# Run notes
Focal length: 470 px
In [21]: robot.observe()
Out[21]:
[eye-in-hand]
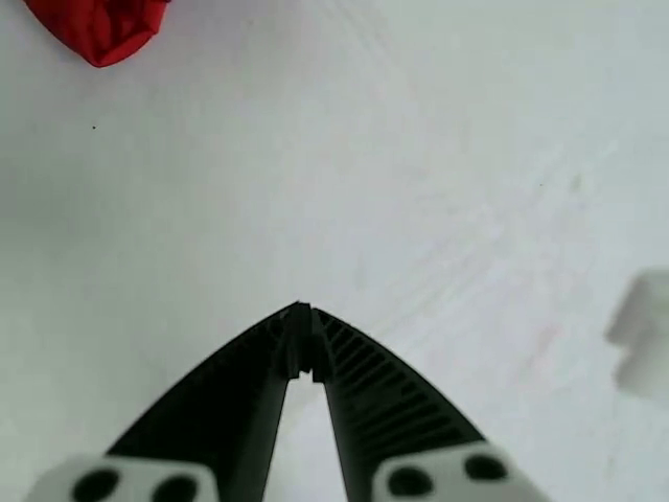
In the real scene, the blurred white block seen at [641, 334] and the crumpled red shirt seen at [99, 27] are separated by 285 millimetres, point to point.
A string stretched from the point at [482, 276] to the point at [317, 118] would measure 109 millimetres.
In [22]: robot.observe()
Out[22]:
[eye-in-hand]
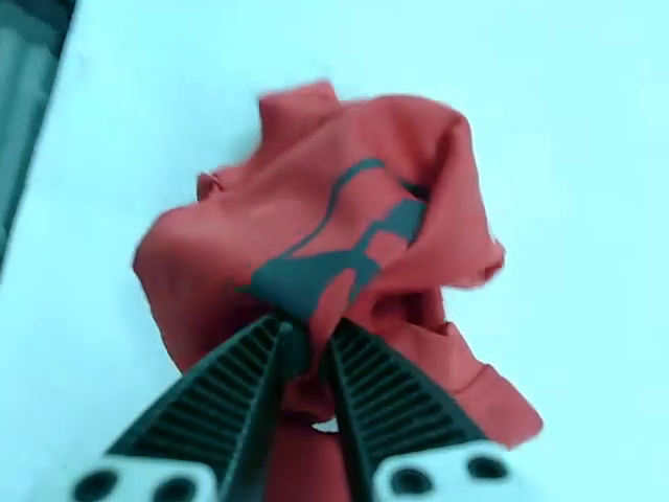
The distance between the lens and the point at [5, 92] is 351 millimetres.
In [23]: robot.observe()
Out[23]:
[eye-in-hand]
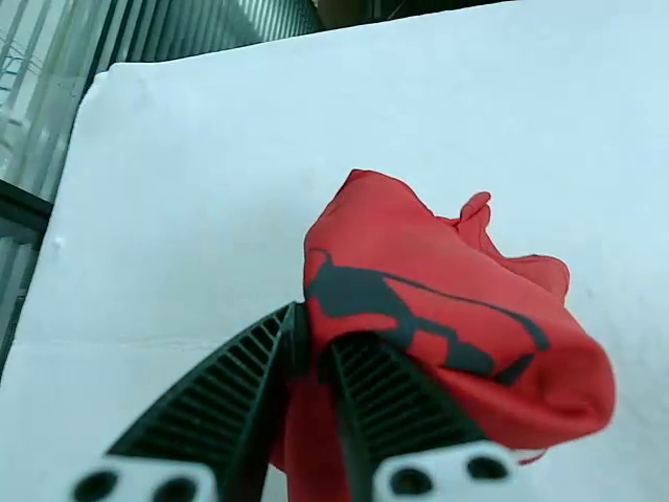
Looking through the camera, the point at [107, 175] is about 507 millimetres away.
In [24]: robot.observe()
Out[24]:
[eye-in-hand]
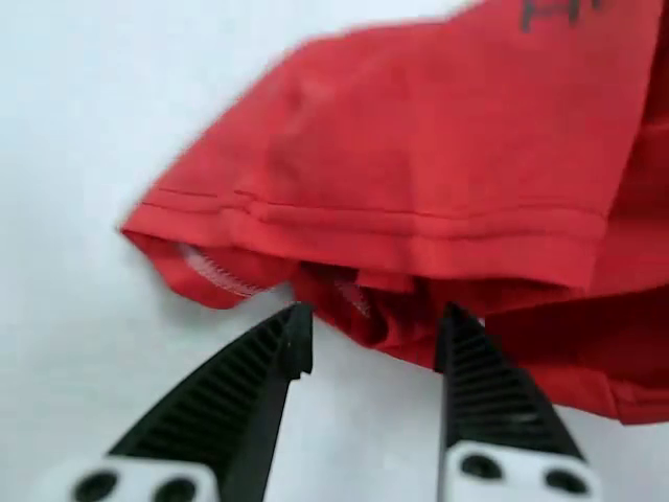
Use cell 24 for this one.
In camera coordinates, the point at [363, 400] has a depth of 186 millimetres.
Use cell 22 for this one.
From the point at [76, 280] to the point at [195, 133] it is 125 millimetres.
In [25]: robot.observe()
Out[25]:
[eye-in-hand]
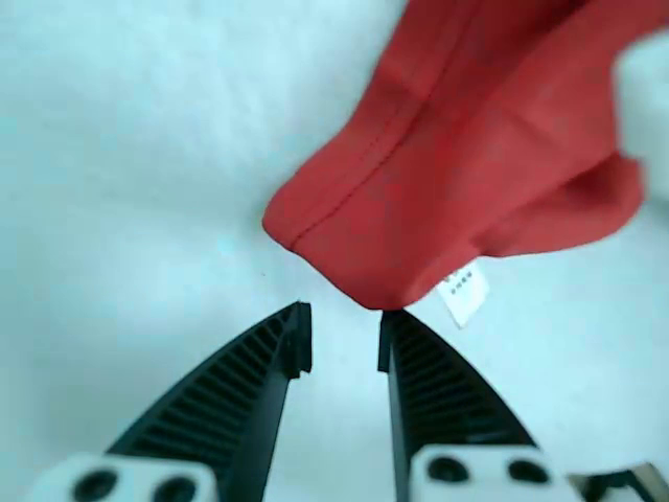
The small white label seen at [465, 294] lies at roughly 173 millimetres from the camera.
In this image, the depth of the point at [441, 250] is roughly 146 millimetres.
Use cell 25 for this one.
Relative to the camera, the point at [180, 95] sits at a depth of 143 millimetres.
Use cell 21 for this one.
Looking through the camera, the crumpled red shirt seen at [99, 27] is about 188 millimetres away.
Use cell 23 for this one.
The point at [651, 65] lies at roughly 369 millimetres from the camera.
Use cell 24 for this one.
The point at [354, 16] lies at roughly 211 millimetres from the camera.
